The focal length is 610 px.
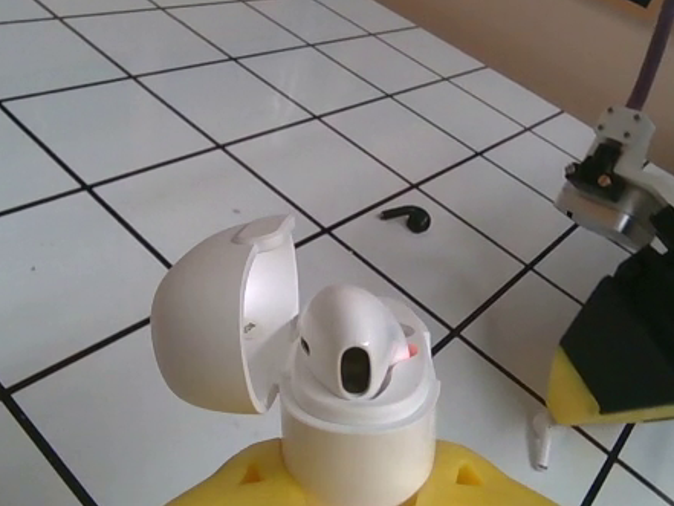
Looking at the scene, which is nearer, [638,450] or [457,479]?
[457,479]

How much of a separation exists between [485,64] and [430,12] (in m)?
0.13

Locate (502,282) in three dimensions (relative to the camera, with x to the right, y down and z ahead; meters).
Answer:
(0.105, 0.019, 0.385)

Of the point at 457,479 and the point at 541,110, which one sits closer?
the point at 457,479

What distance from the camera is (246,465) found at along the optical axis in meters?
0.08

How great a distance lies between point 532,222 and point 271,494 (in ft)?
1.36

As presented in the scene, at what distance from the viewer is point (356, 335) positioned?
2.77 inches

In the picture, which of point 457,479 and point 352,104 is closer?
point 457,479

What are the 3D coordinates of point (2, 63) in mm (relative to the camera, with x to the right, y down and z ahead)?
(-229, -130, 413)

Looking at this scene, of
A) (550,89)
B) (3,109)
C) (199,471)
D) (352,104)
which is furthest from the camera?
(550,89)

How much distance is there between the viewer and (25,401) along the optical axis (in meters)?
0.24

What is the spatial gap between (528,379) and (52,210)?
27.1cm

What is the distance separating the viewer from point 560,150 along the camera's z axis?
0.56m

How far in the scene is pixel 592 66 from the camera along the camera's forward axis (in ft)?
2.21

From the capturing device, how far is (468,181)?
47.1 centimetres

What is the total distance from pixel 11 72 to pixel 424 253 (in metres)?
0.30

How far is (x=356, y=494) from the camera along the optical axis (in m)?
0.07

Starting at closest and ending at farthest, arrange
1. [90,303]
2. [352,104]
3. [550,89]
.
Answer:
1. [90,303]
2. [352,104]
3. [550,89]

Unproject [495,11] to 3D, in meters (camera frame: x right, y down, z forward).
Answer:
(0.188, -0.285, 0.718)

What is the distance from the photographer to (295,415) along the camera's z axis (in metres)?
0.07

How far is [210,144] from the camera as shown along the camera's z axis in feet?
1.34

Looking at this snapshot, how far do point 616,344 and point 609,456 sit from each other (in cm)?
8.3

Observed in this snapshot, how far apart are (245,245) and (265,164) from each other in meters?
0.33
